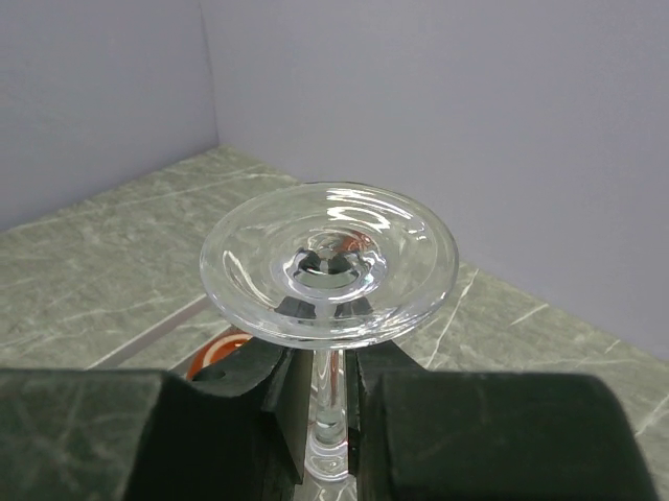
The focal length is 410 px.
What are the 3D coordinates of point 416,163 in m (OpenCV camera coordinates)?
(0.097, -0.111, 0.536)

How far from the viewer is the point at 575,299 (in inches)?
18.65

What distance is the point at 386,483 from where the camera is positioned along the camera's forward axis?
2.8 cm

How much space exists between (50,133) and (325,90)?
39.9 centimetres

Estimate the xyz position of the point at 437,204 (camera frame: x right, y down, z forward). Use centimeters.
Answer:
(12.6, -5.9, 54.4)

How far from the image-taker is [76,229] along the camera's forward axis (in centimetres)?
57.9

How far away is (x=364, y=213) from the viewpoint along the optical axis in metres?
0.129

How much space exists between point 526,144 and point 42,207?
2.201 ft

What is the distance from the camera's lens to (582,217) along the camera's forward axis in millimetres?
429

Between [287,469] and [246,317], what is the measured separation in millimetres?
38

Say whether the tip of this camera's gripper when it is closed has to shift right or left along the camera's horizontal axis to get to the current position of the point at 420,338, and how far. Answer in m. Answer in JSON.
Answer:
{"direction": "right", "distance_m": 0.091}

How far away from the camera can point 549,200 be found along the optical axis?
44.5 centimetres

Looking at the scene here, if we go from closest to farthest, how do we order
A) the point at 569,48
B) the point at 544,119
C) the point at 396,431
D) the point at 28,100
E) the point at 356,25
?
1. the point at 396,431
2. the point at 569,48
3. the point at 544,119
4. the point at 356,25
5. the point at 28,100

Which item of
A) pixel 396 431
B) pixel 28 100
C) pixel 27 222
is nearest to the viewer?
pixel 396 431

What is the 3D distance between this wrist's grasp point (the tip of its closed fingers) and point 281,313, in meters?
0.051

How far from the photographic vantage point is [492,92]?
1.412 ft

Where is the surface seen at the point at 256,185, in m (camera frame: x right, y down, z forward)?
(-0.143, -0.105, 0.685)

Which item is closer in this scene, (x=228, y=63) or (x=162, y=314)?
(x=162, y=314)

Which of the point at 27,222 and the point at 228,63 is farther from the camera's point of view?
the point at 228,63

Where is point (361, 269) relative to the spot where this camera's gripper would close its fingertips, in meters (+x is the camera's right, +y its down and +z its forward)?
(0.010, -0.013, -0.037)

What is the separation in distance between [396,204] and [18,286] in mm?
547

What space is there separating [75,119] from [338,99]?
1.277 feet

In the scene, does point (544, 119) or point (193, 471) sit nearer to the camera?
point (193, 471)

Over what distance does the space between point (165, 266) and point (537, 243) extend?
1.504 ft

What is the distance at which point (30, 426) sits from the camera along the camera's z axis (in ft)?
0.102

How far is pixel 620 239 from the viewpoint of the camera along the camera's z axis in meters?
0.414

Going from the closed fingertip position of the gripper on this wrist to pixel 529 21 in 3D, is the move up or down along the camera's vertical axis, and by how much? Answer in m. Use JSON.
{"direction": "up", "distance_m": 0.230}
